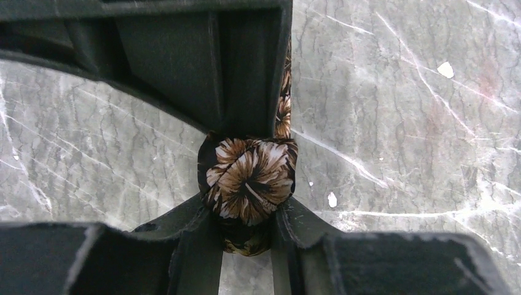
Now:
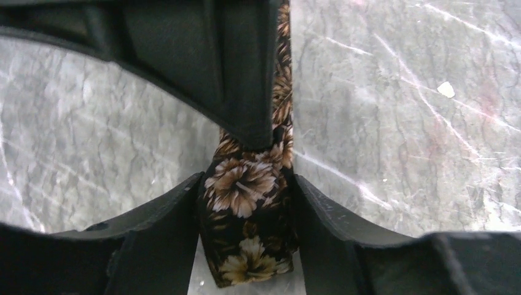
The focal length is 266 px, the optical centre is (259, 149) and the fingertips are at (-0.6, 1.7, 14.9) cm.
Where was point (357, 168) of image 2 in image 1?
[355, 147]
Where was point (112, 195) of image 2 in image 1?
[115, 171]
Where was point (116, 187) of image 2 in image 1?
[119, 163]
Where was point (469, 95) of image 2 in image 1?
[468, 76]
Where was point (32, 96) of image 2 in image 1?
[33, 73]
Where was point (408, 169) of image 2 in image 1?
[405, 149]
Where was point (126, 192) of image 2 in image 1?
[129, 168]
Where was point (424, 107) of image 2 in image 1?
[423, 87]
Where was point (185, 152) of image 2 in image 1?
[186, 130]
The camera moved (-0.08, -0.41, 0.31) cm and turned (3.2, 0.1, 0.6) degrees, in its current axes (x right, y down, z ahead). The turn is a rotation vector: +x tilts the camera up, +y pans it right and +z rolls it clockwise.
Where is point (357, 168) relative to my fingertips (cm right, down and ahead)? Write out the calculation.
In image 1: (355, 147)
Lens distortion: small
Corrected for the turn = (355, 147) rotated by (-3.2, -0.1, -0.6) degrees = (355, 161)
Parallax in y = 161 - 168 = -7 px, too small to triangulate
Depth by eye ≈ 15.5 cm
Right of the camera = (x - centre x) · depth / focal length = (357 - 259) · 15.5 / 266 = 5.7 cm
Down from the camera = (y - centre y) · depth / focal length = (168 - 149) · 15.5 / 266 = 1.1 cm
Offset = (right, down, depth) - fingertips = (5.7, 1.1, 15.5) - (-0.6, 1.7, 14.9) = (6.3, -0.6, 0.6) cm
Between the fingers? no
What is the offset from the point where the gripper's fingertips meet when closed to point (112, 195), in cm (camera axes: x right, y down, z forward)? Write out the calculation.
In image 1: (115, 171)
Lens distortion: small
Corrected for the turn = (115, 171) rotated by (-3.2, -0.1, -0.6) degrees = (114, 188)
Parallax in y = 188 - 195 = -7 px, too small to triangulate
Depth by eye ≈ 15.6 cm
Right of the camera = (x - centre x) · depth / focal length = (112 - 259) · 15.6 / 266 = -8.6 cm
Down from the camera = (y - centre y) · depth / focal length = (195 - 149) · 15.6 / 266 = 2.7 cm
Offset = (right, down, depth) - fingertips = (-8.6, 2.7, 15.6) - (-0.6, 1.7, 14.9) = (-8.0, 1.0, 0.7) cm
Between the fingers? no
